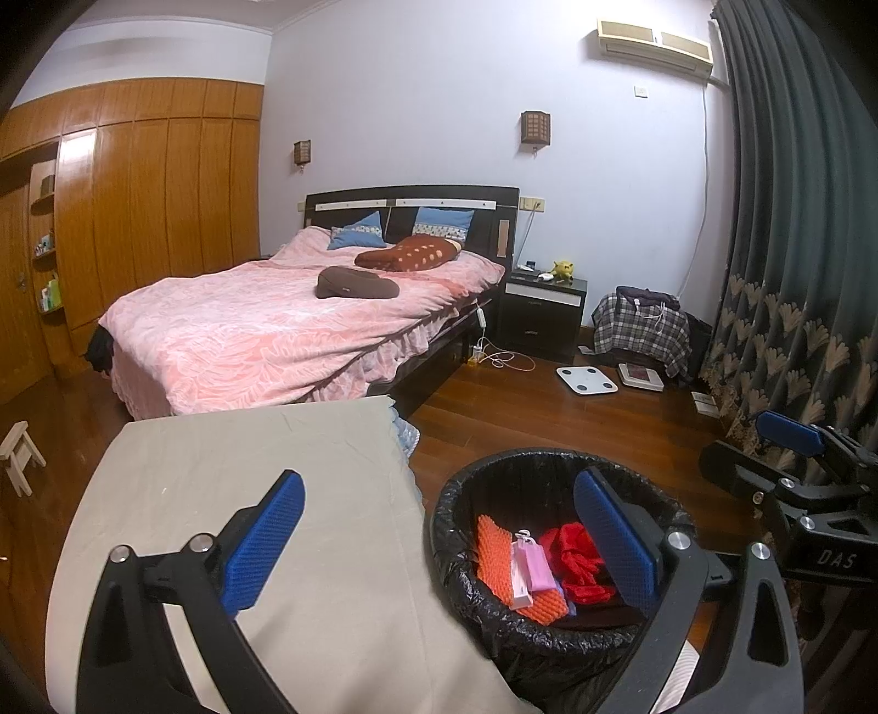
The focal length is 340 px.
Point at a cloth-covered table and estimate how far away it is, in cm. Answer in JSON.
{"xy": [220, 473], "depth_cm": 41.1}
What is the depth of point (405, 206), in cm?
228.5
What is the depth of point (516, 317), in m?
1.968
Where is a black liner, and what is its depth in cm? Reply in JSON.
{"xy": [456, 555], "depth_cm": 29.3}
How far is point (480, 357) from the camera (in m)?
1.934
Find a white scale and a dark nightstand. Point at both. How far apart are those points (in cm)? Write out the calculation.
White scale: pixel (587, 379), depth ≈ 175.8 cm
Dark nightstand: pixel (544, 308), depth ≈ 186.5 cm
Gap in the image plane ≈ 47.0 cm
Depth gap = 186.5 - 175.8 = 10.7 cm
Straight-line distance = √(gap in the image plane² + depth gap²) = √(47.0² + 10.7²) = 48.2 cm
